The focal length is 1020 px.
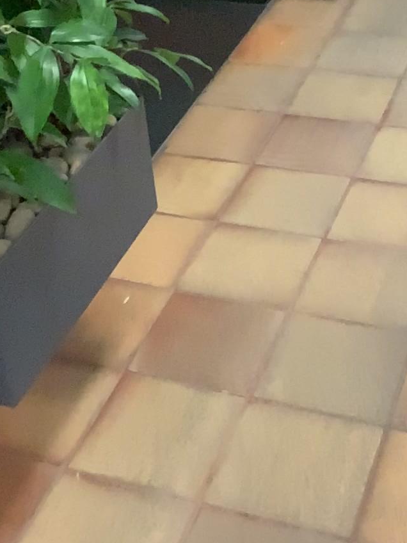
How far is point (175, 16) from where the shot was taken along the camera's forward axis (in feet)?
10.2

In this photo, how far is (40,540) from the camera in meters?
1.62

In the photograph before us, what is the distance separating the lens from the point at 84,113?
3.38 ft

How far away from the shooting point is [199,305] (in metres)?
2.04

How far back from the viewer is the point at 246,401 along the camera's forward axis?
1823 mm

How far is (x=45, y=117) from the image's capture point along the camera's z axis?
1.12 m

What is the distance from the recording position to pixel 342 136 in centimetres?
251

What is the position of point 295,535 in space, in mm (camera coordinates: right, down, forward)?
(142, 409, 1585)

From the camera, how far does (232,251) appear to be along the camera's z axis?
2163 millimetres

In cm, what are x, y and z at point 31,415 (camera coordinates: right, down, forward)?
(-31, 26, 184)

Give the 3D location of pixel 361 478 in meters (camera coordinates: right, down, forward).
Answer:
(0.26, 0.34, 1.66)

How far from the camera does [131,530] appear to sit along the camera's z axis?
162cm
